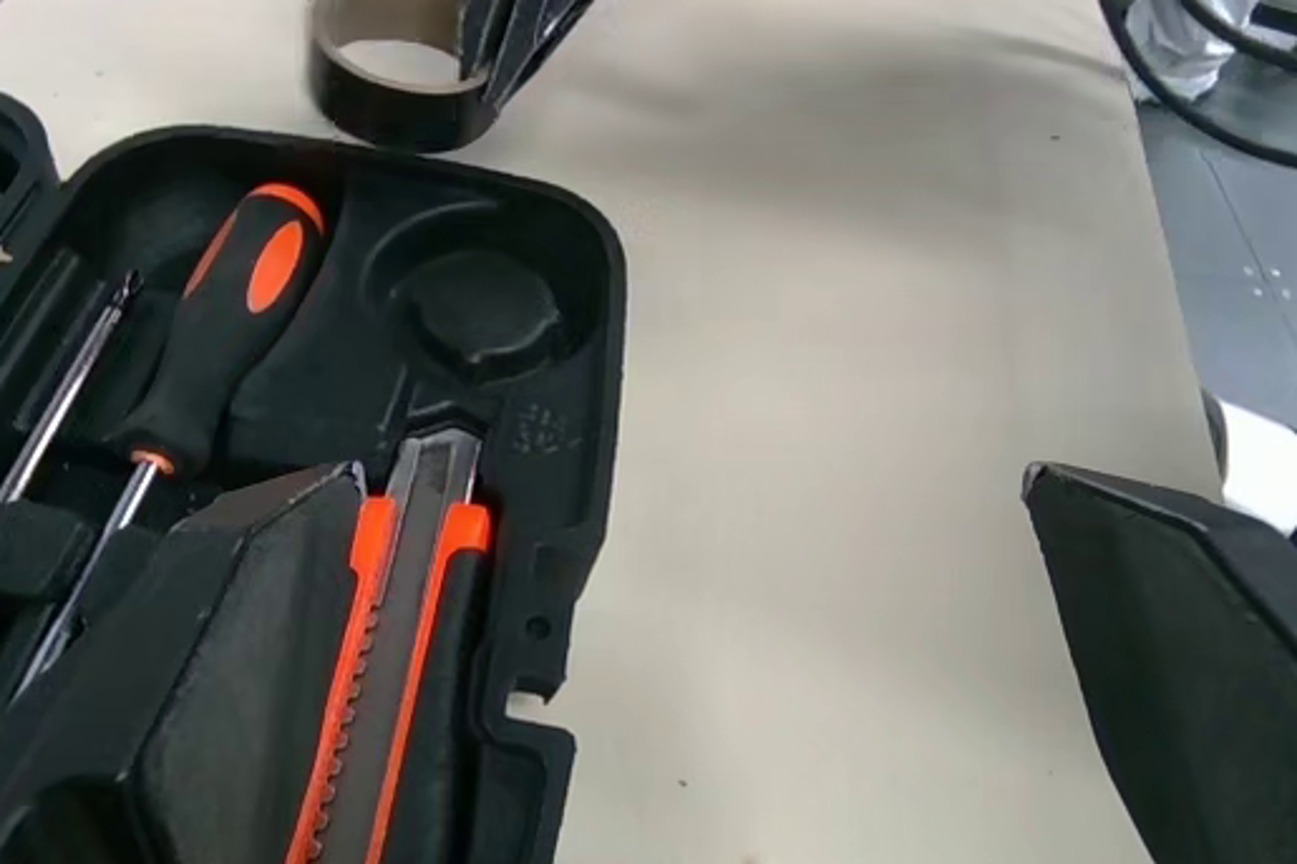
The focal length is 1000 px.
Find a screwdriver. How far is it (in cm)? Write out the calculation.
Location: (250, 280)
Edges: (124, 425), (201, 467)
Size in the image = √((201 - 124)² + (467 - 425)²) = 88 px
Physical size ≈ 1.9 cm
Distance = focal length · physical size / size in the image = 1000 · 1.9 / 88 = 21.6 cm
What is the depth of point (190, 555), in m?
0.074
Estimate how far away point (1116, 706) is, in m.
0.085
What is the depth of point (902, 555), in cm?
22.7
